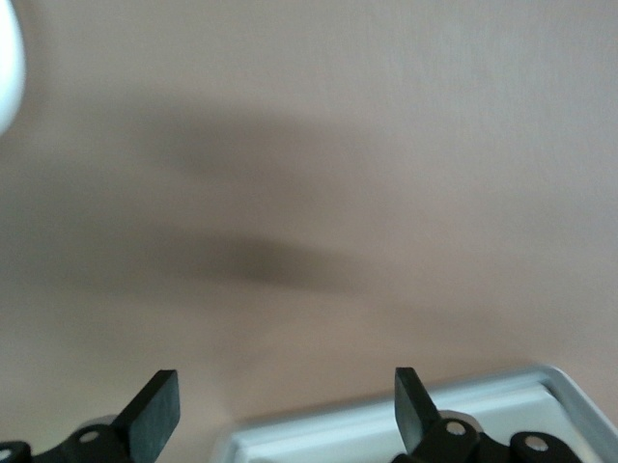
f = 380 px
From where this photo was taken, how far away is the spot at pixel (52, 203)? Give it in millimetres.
Approx. 263mm
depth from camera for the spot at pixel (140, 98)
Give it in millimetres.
Approx. 234mm
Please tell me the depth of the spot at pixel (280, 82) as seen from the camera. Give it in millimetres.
Approx. 227mm
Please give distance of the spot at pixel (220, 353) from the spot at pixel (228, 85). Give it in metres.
Approx. 0.207m
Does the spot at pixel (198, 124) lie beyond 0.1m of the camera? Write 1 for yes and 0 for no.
1
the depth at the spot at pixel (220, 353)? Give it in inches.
Approx. 12.1in
